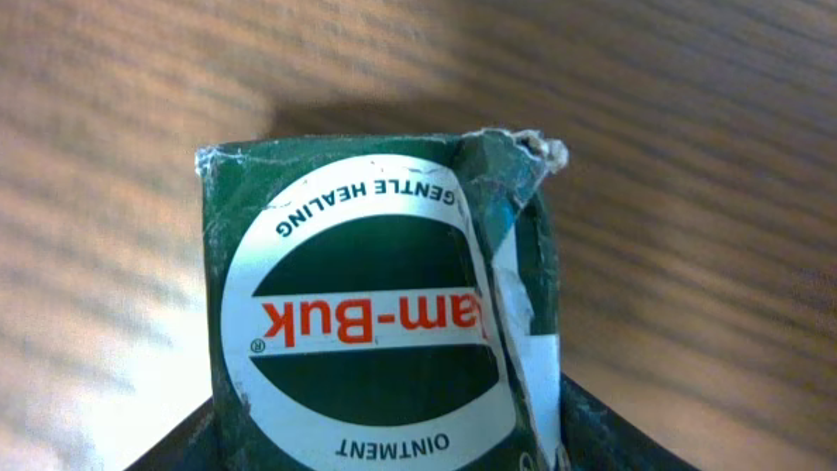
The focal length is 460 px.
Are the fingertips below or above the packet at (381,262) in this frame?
below
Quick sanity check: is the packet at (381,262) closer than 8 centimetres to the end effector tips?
yes
